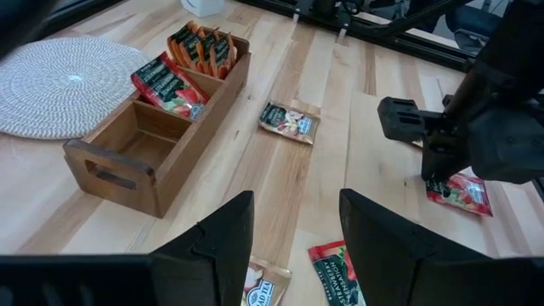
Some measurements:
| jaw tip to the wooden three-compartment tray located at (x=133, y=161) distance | 156mm |
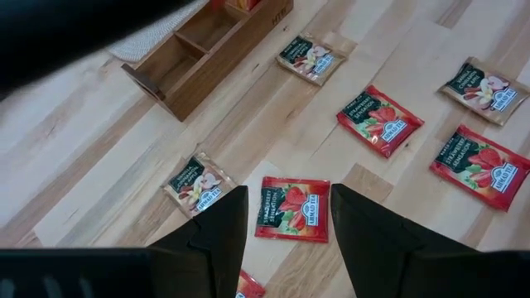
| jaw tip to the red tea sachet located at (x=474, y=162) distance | 266mm |
